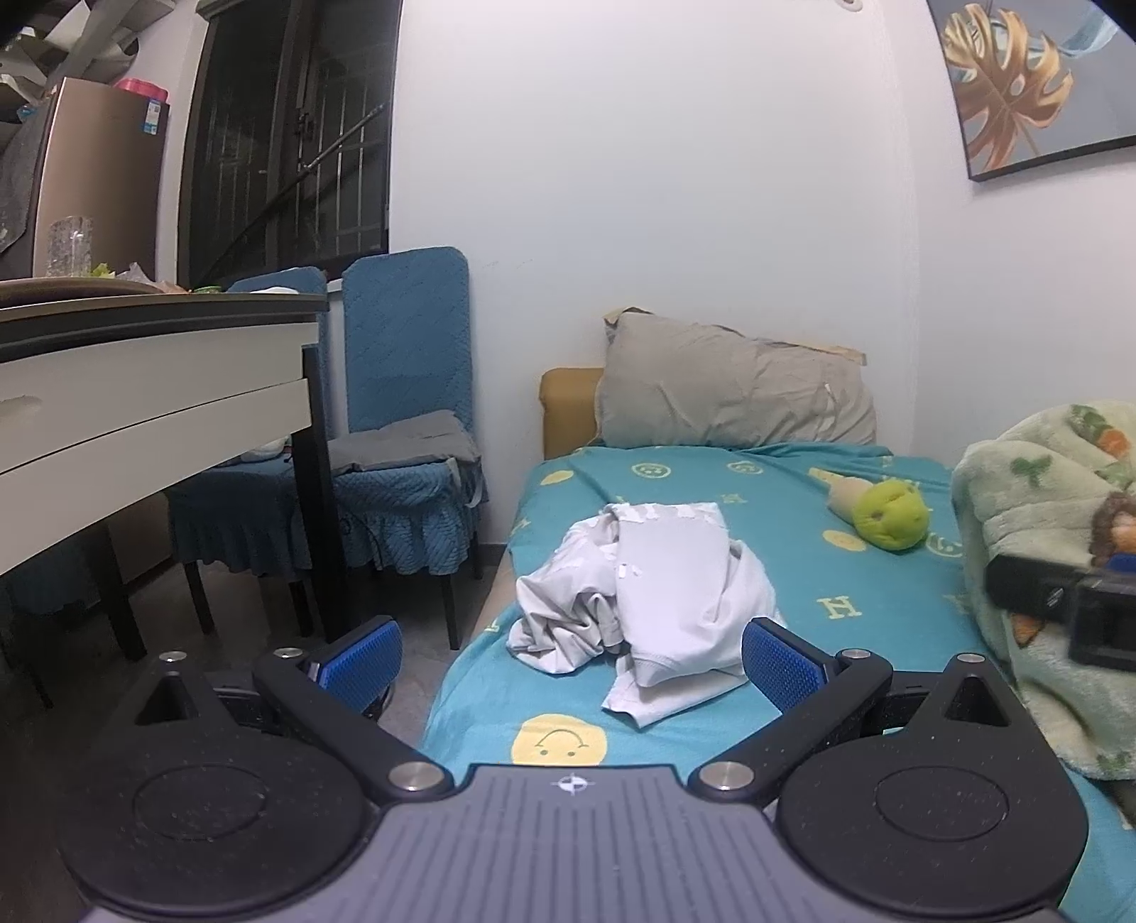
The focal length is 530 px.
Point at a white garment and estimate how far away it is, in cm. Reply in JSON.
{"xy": [657, 578], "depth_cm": 44.6}
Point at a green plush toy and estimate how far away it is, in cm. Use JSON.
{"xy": [889, 514], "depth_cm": 69.2}
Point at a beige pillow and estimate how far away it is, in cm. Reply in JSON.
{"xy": [676, 383], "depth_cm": 118.5}
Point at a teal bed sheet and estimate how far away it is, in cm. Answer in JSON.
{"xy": [842, 591], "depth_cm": 56.7}
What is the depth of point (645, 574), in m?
0.451
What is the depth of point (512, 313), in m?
1.357
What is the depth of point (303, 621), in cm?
117.9
